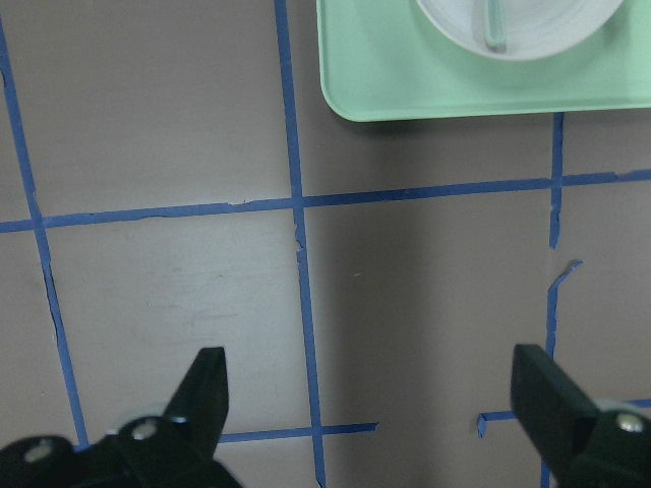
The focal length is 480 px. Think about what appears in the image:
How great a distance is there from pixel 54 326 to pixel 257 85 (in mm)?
301

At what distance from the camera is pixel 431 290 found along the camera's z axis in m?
0.459

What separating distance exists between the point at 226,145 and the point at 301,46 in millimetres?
108

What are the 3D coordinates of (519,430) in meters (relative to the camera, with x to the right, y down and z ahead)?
(0.193, 0.196, 0.495)

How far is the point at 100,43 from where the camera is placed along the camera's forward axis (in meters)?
0.404

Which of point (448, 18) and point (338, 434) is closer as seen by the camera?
point (448, 18)

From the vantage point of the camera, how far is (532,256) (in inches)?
17.87

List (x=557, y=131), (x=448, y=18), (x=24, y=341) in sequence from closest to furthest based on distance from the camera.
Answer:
1. (x=448, y=18)
2. (x=557, y=131)
3. (x=24, y=341)

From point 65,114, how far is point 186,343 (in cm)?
23.5

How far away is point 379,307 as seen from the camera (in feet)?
1.516

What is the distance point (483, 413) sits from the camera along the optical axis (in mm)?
490

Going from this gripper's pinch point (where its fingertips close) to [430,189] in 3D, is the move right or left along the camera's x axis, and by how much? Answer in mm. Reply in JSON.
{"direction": "right", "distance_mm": 78}

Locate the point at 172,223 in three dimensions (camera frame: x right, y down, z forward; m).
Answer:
(-0.149, -0.018, 0.438)

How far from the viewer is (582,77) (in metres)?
0.417

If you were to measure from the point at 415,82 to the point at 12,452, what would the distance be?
39.3cm

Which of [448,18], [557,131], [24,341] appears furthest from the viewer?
[24,341]

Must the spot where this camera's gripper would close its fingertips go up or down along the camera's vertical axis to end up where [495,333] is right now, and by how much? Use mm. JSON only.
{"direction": "down", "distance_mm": 52}

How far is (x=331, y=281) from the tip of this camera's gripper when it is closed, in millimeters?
296

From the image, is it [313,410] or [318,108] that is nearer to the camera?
[318,108]

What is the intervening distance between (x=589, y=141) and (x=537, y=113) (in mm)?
56

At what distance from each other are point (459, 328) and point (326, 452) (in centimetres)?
19.0

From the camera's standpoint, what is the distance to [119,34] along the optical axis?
403 millimetres

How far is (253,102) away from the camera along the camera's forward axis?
16.44 inches

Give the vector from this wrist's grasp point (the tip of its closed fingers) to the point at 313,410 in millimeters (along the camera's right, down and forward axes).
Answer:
(-32, 132, 325)

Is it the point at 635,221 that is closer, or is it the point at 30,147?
the point at 30,147

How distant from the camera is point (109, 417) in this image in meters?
0.479

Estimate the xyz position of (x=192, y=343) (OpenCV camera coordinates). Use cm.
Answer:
(-13.8, 9.8, 46.4)
